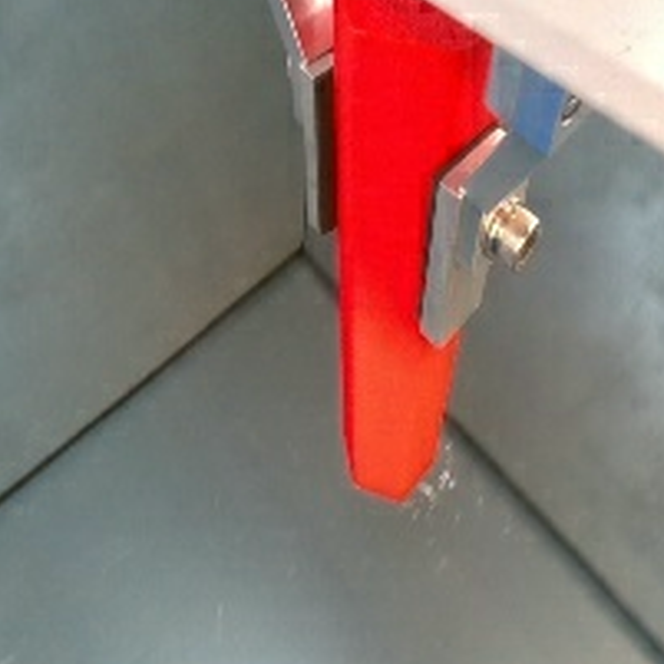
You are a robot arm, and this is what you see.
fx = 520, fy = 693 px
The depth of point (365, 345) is 6 inches.
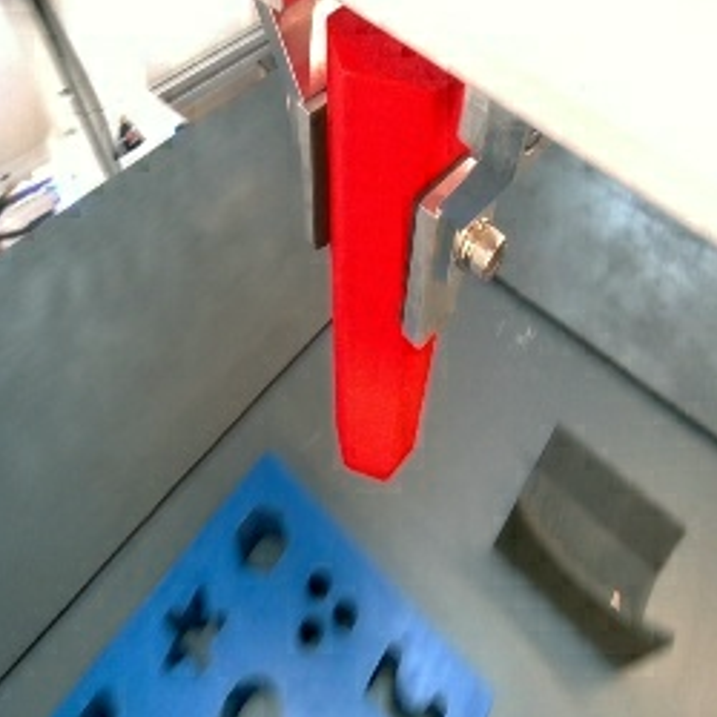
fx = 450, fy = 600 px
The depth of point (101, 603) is 15 inches.
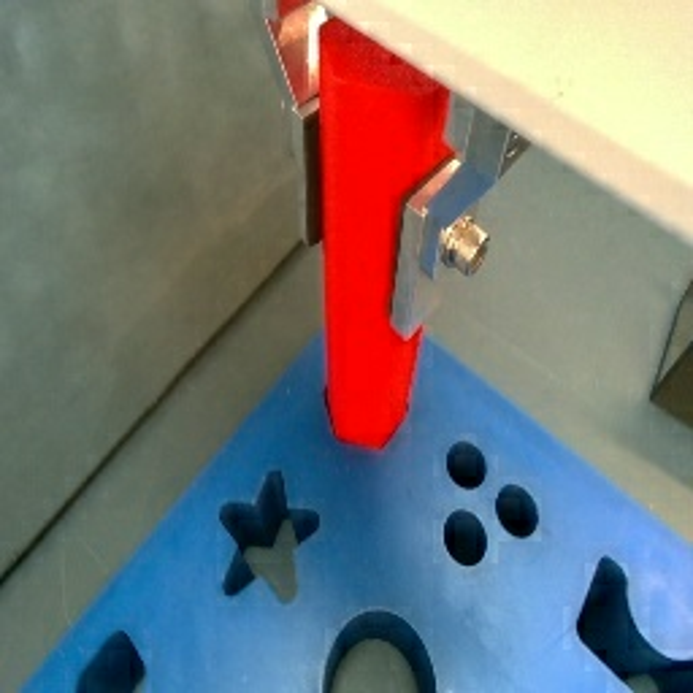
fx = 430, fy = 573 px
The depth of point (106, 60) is 10 inches.
